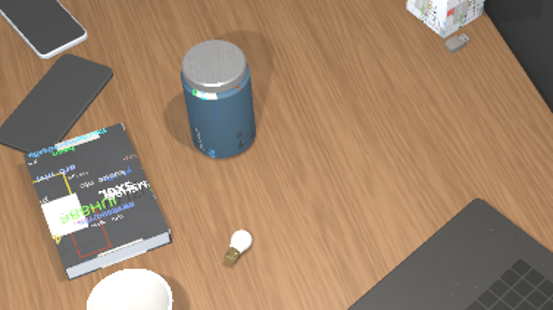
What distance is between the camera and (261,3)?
1450 millimetres

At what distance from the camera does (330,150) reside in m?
1.29

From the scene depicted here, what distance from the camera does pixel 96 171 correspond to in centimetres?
125.5

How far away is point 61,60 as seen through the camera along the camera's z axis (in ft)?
4.56

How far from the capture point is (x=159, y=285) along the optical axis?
108.9cm

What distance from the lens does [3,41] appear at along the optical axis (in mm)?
1426

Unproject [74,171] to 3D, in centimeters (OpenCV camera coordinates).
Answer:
(-22.9, 1.9, 125.7)

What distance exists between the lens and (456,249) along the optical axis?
3.858 ft

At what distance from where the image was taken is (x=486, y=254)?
1.17 meters

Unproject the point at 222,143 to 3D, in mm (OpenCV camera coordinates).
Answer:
(-61, -14, 1259)

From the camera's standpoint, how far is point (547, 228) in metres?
1.20

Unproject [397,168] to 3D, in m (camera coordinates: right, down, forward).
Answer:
(0.145, 0.016, 1.266)
